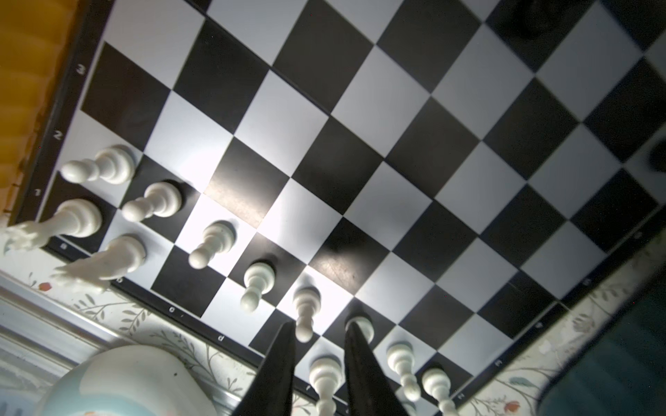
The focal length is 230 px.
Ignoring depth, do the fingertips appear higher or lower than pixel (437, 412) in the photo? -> higher
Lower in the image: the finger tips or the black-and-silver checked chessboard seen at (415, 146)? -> the finger tips
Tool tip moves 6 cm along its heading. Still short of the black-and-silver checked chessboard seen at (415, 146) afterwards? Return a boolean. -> false
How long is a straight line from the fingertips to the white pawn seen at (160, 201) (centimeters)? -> 8.9 cm
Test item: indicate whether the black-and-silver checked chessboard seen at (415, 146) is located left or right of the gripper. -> right
